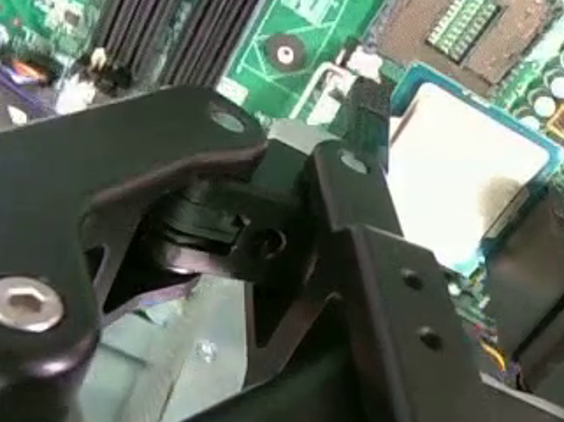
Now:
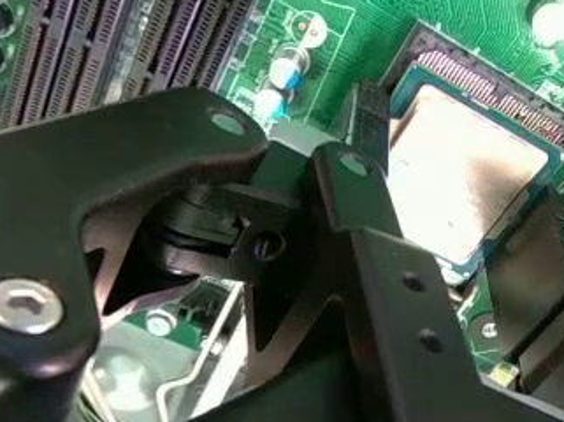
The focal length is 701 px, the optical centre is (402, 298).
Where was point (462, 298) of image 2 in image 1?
hidden
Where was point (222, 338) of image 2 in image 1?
hidden
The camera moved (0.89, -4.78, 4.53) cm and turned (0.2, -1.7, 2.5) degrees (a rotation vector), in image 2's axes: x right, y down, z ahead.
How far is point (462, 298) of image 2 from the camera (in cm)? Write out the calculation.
Match in image 1: hidden, so can't triangulate
Depth ≈ 17.6 cm
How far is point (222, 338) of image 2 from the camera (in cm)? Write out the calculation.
Match in image 1: hidden, so can't triangulate
Depth ≈ 17.9 cm
